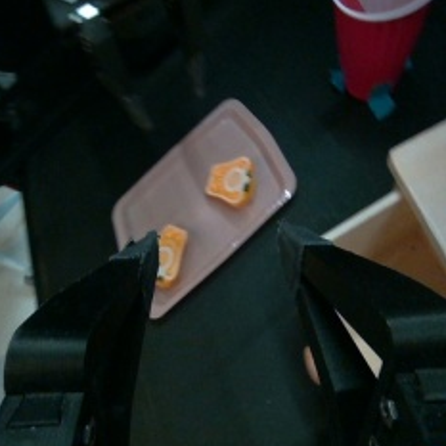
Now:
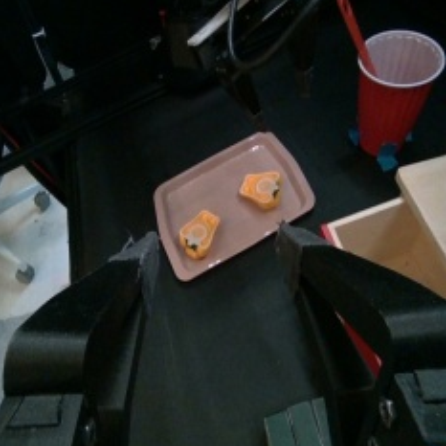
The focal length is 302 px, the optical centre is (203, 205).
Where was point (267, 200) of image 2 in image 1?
[237, 198]
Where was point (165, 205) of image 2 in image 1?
[127, 225]
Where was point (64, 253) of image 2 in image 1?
hidden
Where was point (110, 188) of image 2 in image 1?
[68, 213]
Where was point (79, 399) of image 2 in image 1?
on the gripper
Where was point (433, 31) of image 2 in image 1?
out of view
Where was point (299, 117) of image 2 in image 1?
[271, 68]
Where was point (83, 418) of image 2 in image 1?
on the gripper
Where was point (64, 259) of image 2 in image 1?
hidden
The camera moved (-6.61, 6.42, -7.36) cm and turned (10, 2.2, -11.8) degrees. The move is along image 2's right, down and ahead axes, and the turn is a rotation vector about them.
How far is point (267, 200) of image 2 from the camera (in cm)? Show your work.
Match in image 1: (237, 198)
Lens distortion: small
Without the rotation = (237, 198) rotated by (-10, -2.2, 11.8) degrees = (221, 257)
Parallax in y = 257 − 200 = 57 px
Pixels from centre = 257 − 205 = 52 px
Depth = (focal length × move down − pixels from centre × move ahead) / parallax = (302 × 6.42 − 52 × (-7.36)) / 57 = (1938.84 − (-382.72)) / 57 = 2321.56 / 57 = 40.7 cm
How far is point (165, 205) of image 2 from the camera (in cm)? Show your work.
Match in image 1: (127, 225)
Lens distortion: small, but non-square pixels can throw off triangulation
Estimated depth ≈ 45.8 cm
